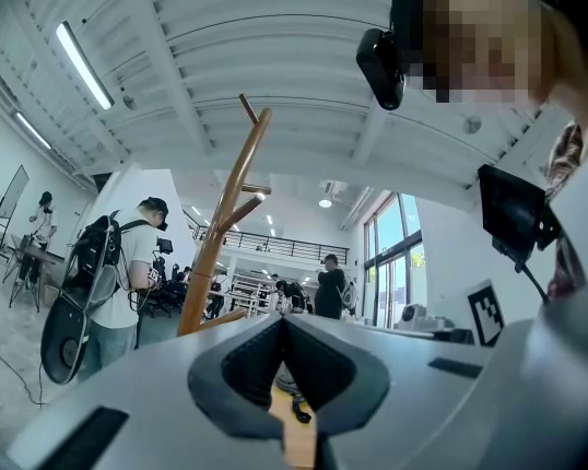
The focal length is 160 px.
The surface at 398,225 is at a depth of 4.48 metres.
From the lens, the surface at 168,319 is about 2.63 metres away.
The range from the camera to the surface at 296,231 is 6.72 metres.
